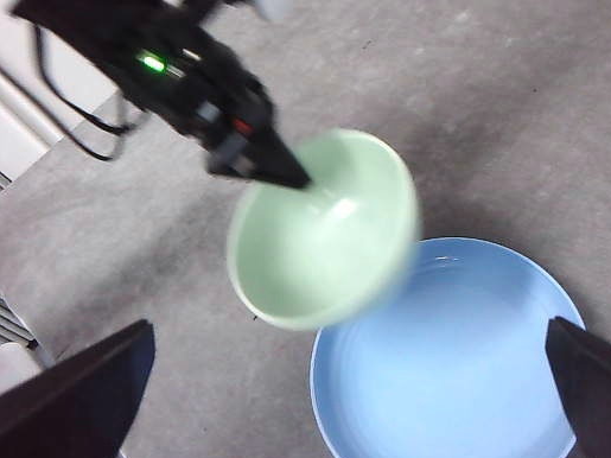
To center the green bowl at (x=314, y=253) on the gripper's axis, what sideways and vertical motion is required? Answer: Go 27 millimetres left and 105 millimetres down.
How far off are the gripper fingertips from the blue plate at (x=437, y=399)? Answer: The gap is 285 millimetres.
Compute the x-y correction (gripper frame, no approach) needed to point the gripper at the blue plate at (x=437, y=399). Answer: Go 61 millimetres right and 192 millimetres down.
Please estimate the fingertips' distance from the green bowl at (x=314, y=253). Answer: 279 millimetres away.
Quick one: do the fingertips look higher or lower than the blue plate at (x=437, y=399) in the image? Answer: The fingertips are higher in the image.
